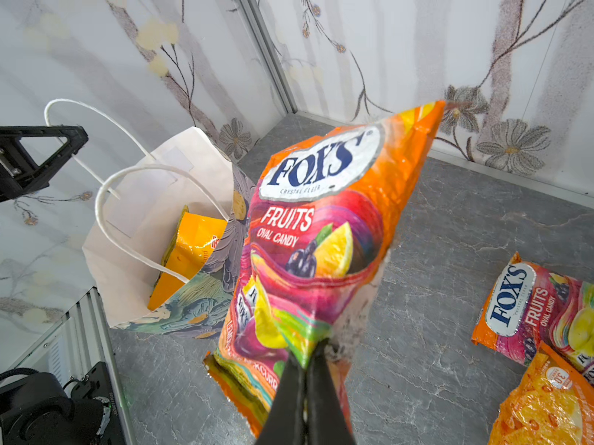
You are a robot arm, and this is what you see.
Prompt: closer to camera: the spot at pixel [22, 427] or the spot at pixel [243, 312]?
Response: The spot at pixel [243, 312] is nearer.

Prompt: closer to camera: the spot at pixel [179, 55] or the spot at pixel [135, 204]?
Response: The spot at pixel [135, 204] is nearer.

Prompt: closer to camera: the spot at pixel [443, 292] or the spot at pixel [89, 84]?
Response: The spot at pixel [443, 292] is nearer.

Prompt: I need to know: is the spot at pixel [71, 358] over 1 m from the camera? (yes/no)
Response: no

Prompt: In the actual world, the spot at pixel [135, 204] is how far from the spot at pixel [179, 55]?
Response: That's roughly 0.425 m.

